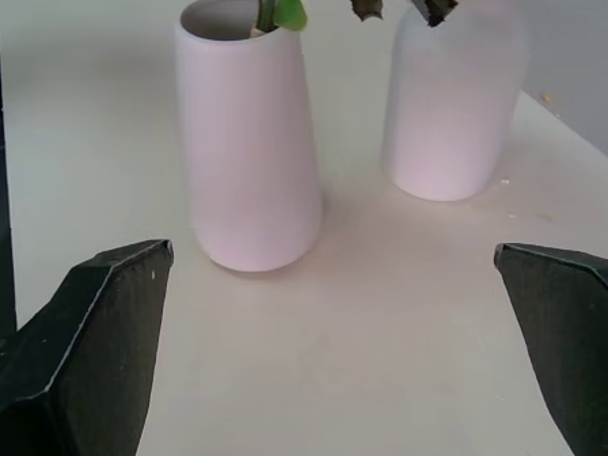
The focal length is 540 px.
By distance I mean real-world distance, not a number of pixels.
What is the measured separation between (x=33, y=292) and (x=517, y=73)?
30.0 cm

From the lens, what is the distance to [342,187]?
36.4 centimetres

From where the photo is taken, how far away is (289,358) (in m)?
0.276

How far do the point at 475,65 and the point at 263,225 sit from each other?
0.141 m

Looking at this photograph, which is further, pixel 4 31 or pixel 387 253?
pixel 4 31

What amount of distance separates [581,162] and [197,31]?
28.8 cm

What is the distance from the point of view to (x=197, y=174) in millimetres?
272

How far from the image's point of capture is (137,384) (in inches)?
3.25

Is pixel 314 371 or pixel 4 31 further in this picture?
pixel 4 31

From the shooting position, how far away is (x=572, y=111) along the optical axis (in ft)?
1.403

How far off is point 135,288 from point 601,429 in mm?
70

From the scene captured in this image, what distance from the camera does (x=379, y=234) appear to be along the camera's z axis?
33.7 cm

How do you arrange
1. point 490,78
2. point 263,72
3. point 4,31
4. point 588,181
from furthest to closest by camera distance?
1. point 4,31
2. point 588,181
3. point 490,78
4. point 263,72

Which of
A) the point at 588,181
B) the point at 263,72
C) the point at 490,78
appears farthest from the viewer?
the point at 588,181

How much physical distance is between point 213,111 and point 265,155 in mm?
33

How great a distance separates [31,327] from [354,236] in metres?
0.277

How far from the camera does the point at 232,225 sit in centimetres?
28.1

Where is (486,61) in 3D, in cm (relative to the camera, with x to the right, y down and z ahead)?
(9.7, -8.9, 28.4)

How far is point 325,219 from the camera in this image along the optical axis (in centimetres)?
34.3

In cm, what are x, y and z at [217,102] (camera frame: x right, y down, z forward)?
(-3.8, -5.6, 23.7)

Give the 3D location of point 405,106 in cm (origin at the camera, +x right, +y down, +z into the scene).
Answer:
(5.9, -7.1, 31.0)

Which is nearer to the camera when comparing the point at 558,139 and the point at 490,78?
the point at 490,78

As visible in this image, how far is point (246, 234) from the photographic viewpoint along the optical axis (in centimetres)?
28.4
